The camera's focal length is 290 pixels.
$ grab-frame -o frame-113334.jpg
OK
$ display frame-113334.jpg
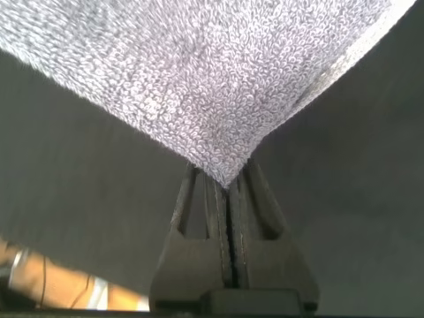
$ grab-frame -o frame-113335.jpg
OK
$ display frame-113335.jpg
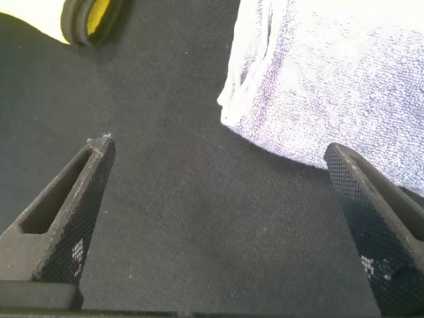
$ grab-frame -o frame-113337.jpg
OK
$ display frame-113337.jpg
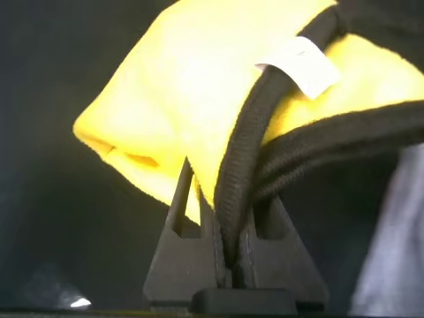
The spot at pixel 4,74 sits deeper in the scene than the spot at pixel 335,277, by 7 cm.
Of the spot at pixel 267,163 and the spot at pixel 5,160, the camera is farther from the spot at pixel 5,160.
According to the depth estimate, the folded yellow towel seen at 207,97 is 11 cm from the camera.
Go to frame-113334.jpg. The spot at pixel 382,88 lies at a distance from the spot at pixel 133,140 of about 14 cm.
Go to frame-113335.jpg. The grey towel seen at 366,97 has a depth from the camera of 17 cm.
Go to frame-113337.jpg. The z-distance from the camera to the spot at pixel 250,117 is 9 cm.
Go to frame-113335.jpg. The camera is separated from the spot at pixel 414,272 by 7 cm.
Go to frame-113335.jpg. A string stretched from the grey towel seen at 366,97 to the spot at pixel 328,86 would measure 2 cm.
